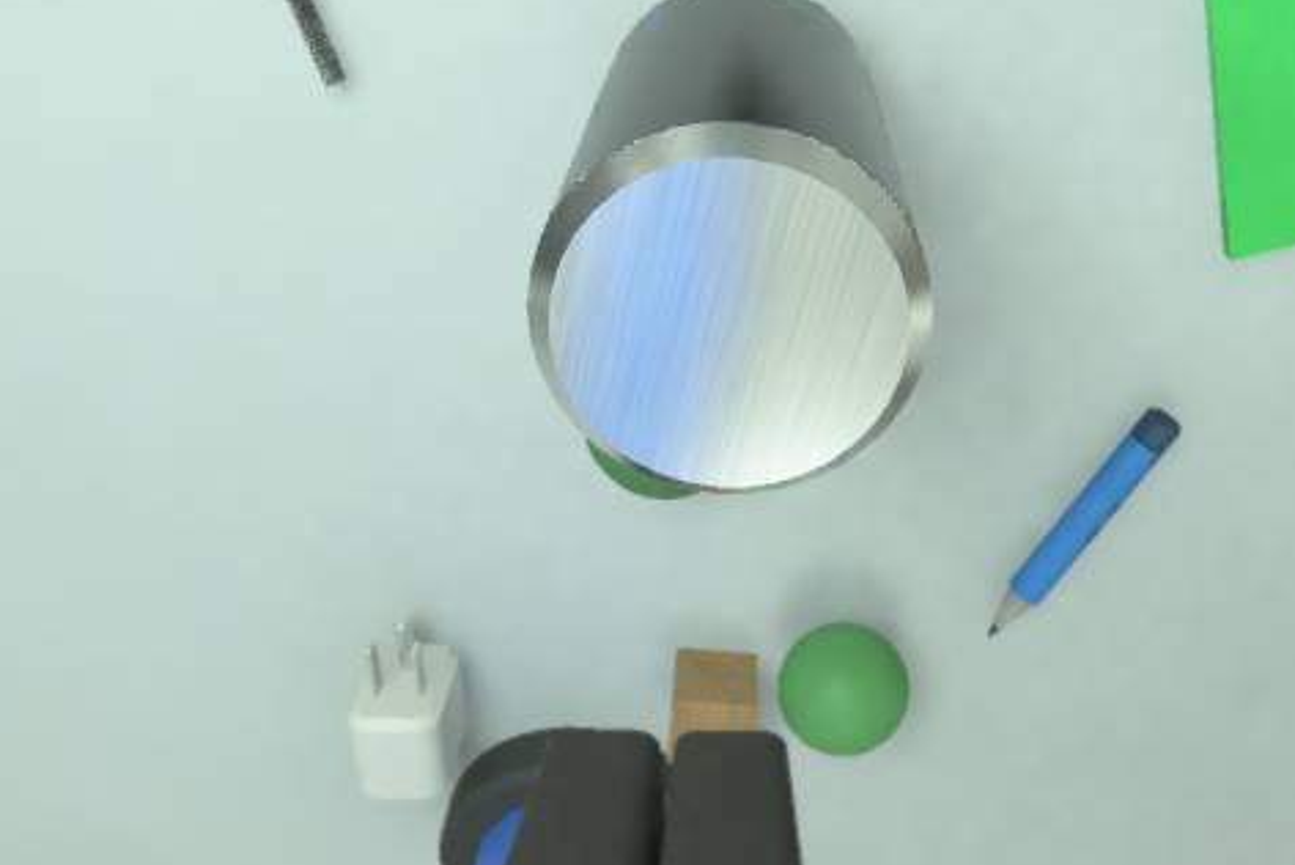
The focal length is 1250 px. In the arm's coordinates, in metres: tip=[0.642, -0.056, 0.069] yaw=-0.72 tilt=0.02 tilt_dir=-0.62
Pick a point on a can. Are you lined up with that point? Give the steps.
Can: at (733, 251)
Where the gripper would land: (713, 276)
Gap right in the image ≈ 0.003 m
Gap up in the image ≈ 0.004 m
Image right, in the arm's axes = (cos(yaw), sin(yaw)) = (cos(-0.72), sin(-0.72)) = (0.752, -0.659)
Image up, in the arm's axes = (-sin(yaw), cos(yaw)) = (0.659, 0.752)
Move = gap right × image right + gap up × image up = 0.003 × (0.752, -0.659) + 0.004 × (0.659, 0.752) = (0.005, 0.001) m
Target = tip + move = (0.642, -0.056) + (0.005, 0.001) = (0.647, -0.055) m
Distance to move = √(0.005² + 0.001²) = 0.005 m
Lined up (within 0.02 m)? 0.005 < 0.02, so yes
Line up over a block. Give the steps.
Block: at (711, 693)
Where the gripper would land: (713, 276)
Gap right in the image ≈ -0.009 m
Gap up in the image ≈ -0.177 m
Image right, in the arm's axes = (cos(yaw), sin(yaw)) = (cos(-0.72), sin(-0.72)) = (0.752, -0.659)
Image up, in the arm's axes = (-sin(yaw), cos(yaw)) = (0.659, 0.752)
Move = gap right × image right + gap up × image up = -0.009 × (0.752, -0.659) + (-0.177) × (0.659, 0.752) = (-0.123, -0.127) m
Target = tip + move = (0.642, -0.056) + (-0.123, -0.127) = (0.519, -0.183) m
Distance to move = √((-0.123)² + (-0.127)²) = 0.177 m
Already lined up (within 0.02 m)? 0.177 ≥ 0.02, so no
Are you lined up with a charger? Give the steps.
Charger: at (407, 718)
Where the gripper would land: (713, 276)
Gap right in the image ≈ -0.095 m
Gap up in the image ≈ -0.172 m
Image right, in the arm's axes = (cos(yaw), sin(yaw)) = (cos(-0.72), sin(-0.72)) = (0.752, -0.659)
Image up, in the arm's axes = (-sin(yaw), cos(yaw)) = (0.659, 0.752)
Move = gap right × image right + gap up × image up = -0.095 × (0.752, -0.659) + (-0.172) × (0.659, 0.752) = (-0.185, -0.067) m
Target = tip + move = (0.642, -0.056) + (-0.185, -0.067) = (0.457, -0.123) m
Distance to move = √((-0.185)² + (-0.067)²) = 0.197 m
Lined up (within 0.02 m)? 0.197 ≥ 0.02, so no
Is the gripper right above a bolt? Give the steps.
Bolt: at (303, 9)
Where the gripper would land: (713, 276)
Gap right in the image ≈ -0.097 m
Gap up in the image ≈ 0.016 m
Image right, in the arm's axes = (cos(yaw), sin(yaw)) = (cos(-0.72), sin(-0.72)) = (0.752, -0.659)
Image up, in the arm's axes = (-sin(yaw), cos(yaw)) = (0.659, 0.752)
Move = gap right × image right + gap up × image up = -0.097 × (0.752, -0.659) + 0.016 × (0.659, 0.752) = (-0.062, 0.076) m
Target = tip + move = (0.642, -0.056) + (-0.062, 0.076) = (0.580, 0.020) m
Distance to move = √((-0.062)² + 0.076²) = 0.098 m
Lined up (within 0.02 m)? 0.098 ≥ 0.02, so no
